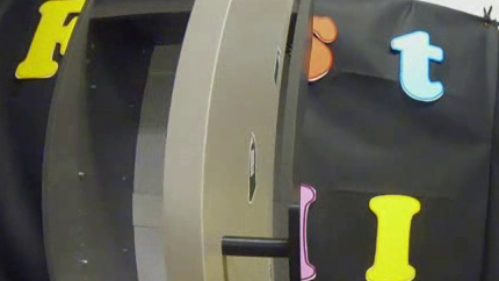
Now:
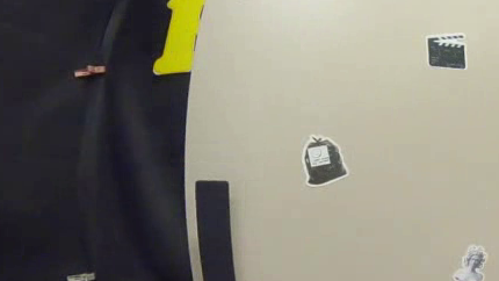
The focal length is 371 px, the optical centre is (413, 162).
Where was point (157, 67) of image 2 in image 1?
[19, 71]
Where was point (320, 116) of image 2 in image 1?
moved
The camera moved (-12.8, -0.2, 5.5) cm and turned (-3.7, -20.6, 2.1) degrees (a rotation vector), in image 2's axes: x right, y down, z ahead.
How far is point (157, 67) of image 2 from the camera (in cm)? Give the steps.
Match in image 1: (19, 71)
Lens distortion: too large to triangulate
Depth by eye ≈ 84.3 cm
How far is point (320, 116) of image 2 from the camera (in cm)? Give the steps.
Match in image 1: it moved, so can't triangulate
Depth by eye ≈ 34.5 cm
